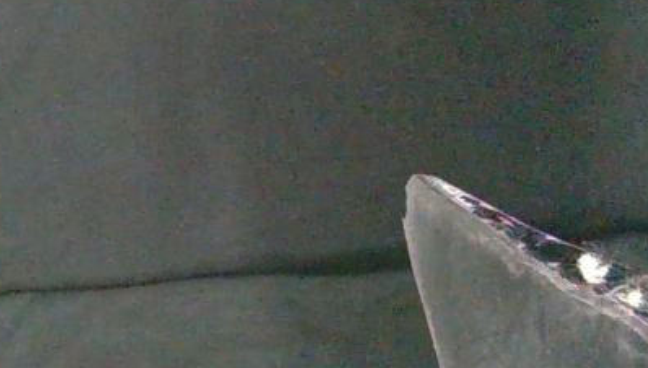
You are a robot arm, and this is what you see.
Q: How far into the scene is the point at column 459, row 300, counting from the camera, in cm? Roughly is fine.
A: I'd estimate 13 cm.
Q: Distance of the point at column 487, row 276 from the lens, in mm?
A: Its depth is about 114 mm.
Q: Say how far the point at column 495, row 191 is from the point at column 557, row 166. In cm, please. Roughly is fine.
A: The distance is about 2 cm.
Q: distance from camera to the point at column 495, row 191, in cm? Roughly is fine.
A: Roughly 22 cm from the viewpoint.
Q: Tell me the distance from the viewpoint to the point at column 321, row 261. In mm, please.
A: It's 246 mm away.
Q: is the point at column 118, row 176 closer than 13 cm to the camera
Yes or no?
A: No
